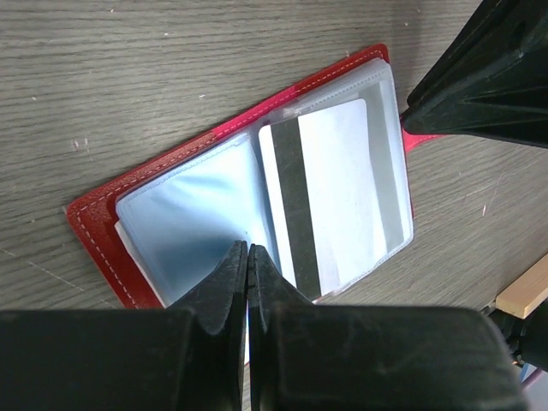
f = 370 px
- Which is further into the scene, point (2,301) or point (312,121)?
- Point (312,121)
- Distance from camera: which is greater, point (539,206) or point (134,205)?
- Point (539,206)
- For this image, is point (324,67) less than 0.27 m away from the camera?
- Yes
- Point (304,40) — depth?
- 0.156 m
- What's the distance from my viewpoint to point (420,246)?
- 0.246 m
